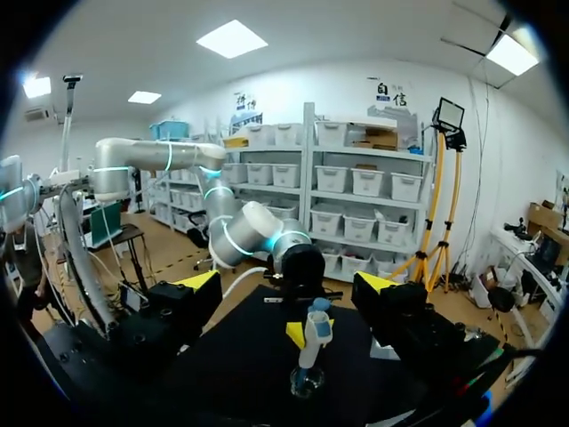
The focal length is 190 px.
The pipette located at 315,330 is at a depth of 17 centimeters.
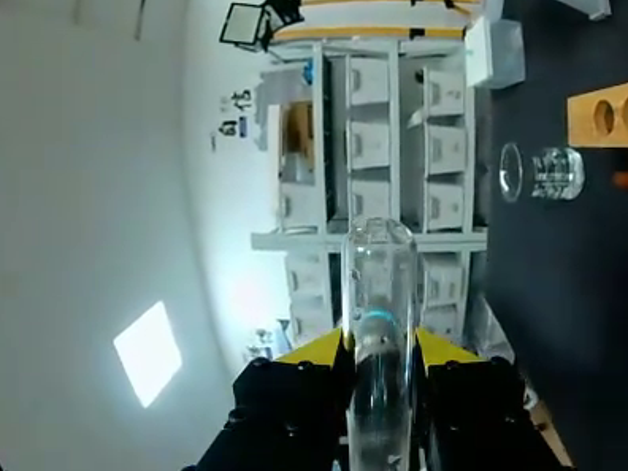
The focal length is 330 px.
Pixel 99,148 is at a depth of 170 centimeters.
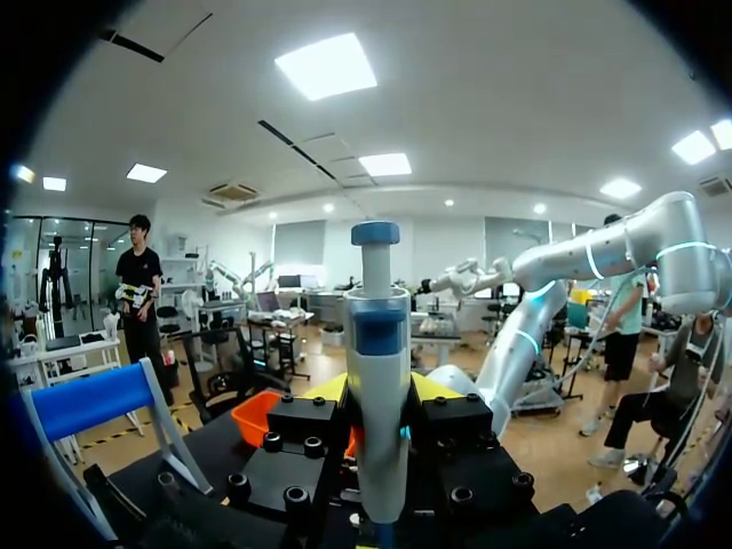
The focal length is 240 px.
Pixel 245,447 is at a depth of 42 centimeters.
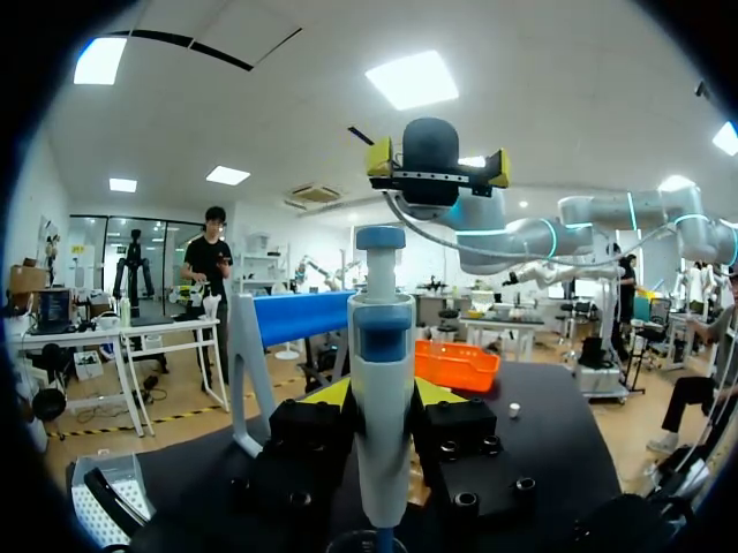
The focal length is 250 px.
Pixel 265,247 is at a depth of 448 centimeters.
